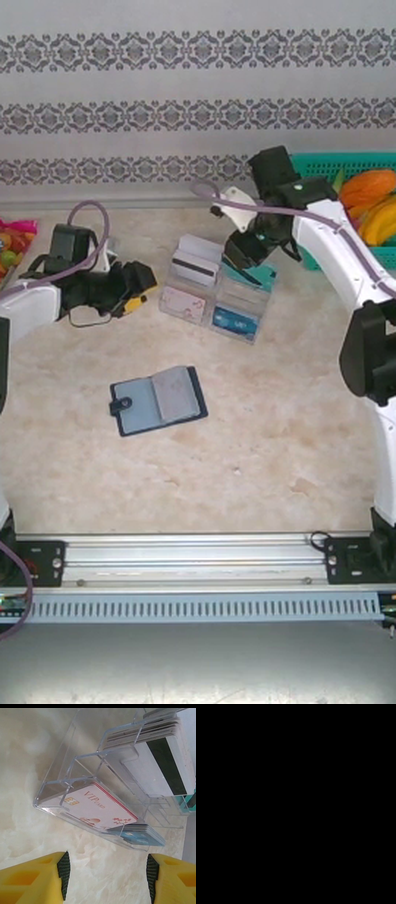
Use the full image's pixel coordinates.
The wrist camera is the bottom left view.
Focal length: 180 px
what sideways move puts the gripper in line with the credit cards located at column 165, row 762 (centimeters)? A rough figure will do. Right by 4 centimetres
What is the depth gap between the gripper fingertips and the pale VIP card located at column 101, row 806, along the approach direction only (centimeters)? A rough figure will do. 7 centimetres
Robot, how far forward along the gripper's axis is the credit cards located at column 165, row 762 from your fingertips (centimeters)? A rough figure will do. 6 centimetres
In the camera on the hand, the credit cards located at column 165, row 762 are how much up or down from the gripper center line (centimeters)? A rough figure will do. Up by 4 centimetres
